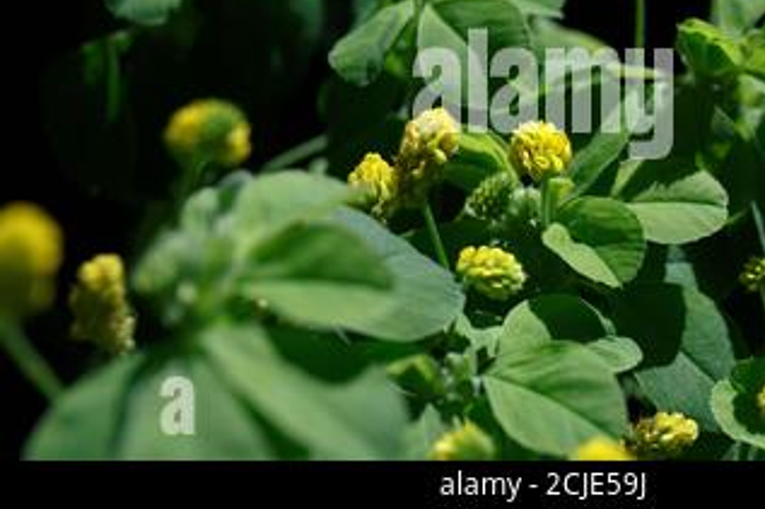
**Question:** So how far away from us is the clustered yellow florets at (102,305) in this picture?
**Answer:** The camera is 6.5 inches from the clustered yellow florets at (102,305).

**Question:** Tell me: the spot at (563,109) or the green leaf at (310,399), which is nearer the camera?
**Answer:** The closer one is the green leaf at (310,399).

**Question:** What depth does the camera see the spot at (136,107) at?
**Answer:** Close to 8.9 inches.

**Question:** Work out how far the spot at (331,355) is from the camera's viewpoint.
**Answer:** Roughly 6.2 inches.

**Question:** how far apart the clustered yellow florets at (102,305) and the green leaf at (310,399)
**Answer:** 0.9 inches

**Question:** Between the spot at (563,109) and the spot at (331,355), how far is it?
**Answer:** About 1.8 inches.

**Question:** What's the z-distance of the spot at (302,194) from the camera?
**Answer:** It's roughly 6.3 inches from the lens.

